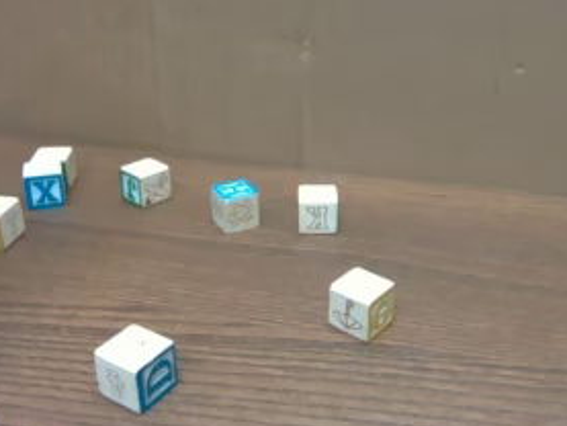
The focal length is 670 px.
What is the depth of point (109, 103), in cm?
67.7
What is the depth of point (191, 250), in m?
0.502
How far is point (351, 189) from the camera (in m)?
0.611
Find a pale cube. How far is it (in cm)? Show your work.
Position in the image: (136, 365)
Edge pixels: (103, 392), (172, 344)
Size in pixels = sqrt((172 - 103)^2 + (392 - 344)^2) = 84 px
Physical size: about 4.5 cm
Distance from the camera = focal length * physical size / size in pixels = 670 * 4.5 / 84 = 35.9 cm
